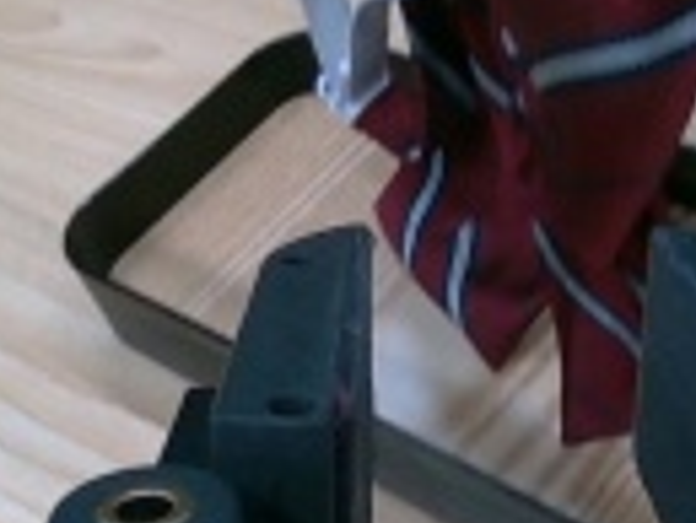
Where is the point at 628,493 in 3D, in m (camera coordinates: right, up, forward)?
(0.056, -0.046, 0.229)

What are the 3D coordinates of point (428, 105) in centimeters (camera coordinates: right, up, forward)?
(1.8, 3.3, 24.9)

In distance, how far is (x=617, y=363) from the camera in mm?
217

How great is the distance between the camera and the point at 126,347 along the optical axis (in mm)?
300

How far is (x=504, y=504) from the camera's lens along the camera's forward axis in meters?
0.214

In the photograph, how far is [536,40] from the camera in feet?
0.590

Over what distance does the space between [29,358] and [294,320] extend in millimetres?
232

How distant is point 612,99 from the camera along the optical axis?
0.167 m

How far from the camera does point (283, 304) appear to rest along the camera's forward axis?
91 millimetres

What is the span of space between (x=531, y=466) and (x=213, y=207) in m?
0.119

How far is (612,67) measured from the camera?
0.166 metres

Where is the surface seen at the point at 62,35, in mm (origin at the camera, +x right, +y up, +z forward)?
(-97, 77, 408)

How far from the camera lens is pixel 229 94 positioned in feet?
1.048

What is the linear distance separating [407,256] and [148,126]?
120 millimetres

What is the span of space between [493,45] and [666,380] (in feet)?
0.439

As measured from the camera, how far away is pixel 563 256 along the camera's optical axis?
22.2cm
